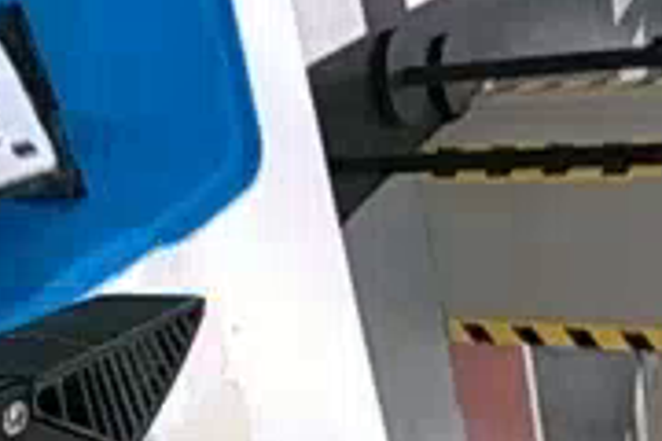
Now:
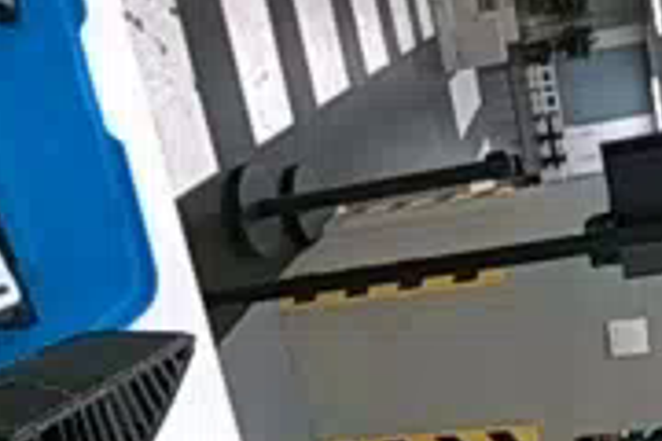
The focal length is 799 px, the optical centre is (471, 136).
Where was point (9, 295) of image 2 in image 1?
[37, 158]
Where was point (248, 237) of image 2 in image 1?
[391, 103]
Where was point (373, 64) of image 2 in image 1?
out of view
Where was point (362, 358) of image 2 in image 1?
[498, 241]
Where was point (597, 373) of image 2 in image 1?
out of view
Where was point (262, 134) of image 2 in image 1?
out of view
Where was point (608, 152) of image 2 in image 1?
out of view
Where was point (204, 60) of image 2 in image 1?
out of view
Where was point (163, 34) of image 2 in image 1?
out of view
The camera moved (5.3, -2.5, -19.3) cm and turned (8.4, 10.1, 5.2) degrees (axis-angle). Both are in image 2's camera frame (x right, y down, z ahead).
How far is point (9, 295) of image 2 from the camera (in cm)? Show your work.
Match in image 1: (37, 158)
Lens distortion: small
With the camera's turn undone = (37, 158) rotated by (-8.4, -10.1, -5.2) degrees = (-168, 340)
Shift in x = -168 - 9 = -177 px
Pixels from centre = -168 - 471 = -639 px
Depth = (focal length * move right - pixels from centre * move ahead) / shift = (799 * 5.3 - (-639) * (-19.3)) / (-177) = (4234.7 - 12332.7) / (-177) = -8098 / (-177) = 45.8 cm
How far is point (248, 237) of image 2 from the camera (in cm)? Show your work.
Match in image 1: (391, 103)
Lens distortion: small
With the camera's turn undone = (391, 103) rotated by (-8.4, -10.1, -5.2) degrees = (246, 236)
Shift in x = 246 - 248 = -2 px, too small to triangulate
Estimated depth: about 261.0 cm
